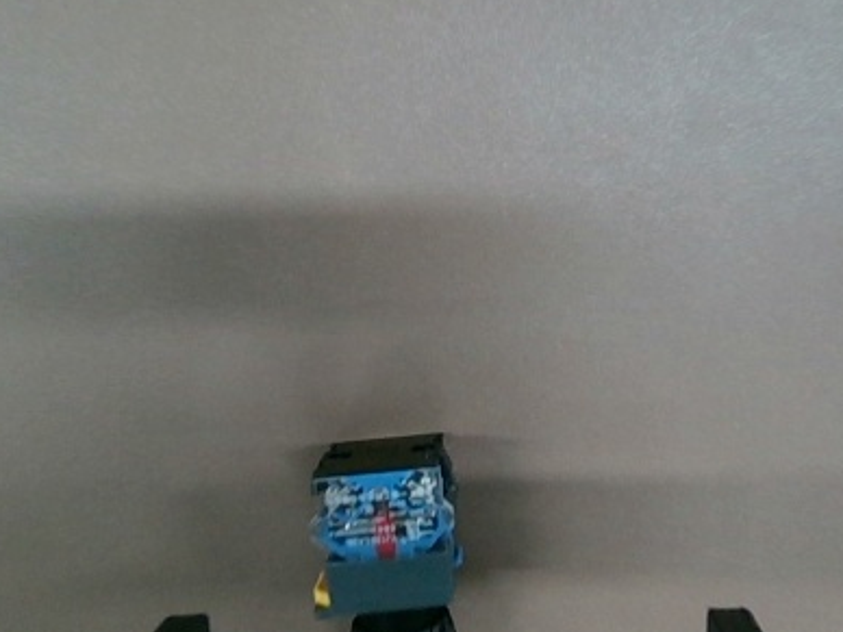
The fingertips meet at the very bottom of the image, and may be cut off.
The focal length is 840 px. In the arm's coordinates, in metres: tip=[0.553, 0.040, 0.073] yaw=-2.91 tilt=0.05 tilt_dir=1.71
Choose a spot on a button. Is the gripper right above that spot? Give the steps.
Button: at (387, 604)
Where the gripper would land: (475, 494)
Gap right in the picture ≈ -0.021 m
Gap up in the picture ≈ -0.019 m
Picture right, in the arm's axes = (cos(yaw), sin(yaw)) = (cos(-2.91), sin(-2.91)) = (-0.973, -0.230)
Picture up, in the arm's axes = (-sin(yaw), cos(yaw)) = (0.230, -0.973)
Move = gap right · picture right + gap up · picture up = -0.021 · (-0.973, -0.230) + (-0.019) · (0.230, -0.973) = (0.016, 0.023) m
Goal = tip + move = (0.553, 0.040) + (0.016, 0.023) = (0.569, 0.063) m
Length of the move = √(0.016² + 0.023²) = 0.028 m
Lined up (within 0.02 m)? 0.028 ≥ 0.02, so no
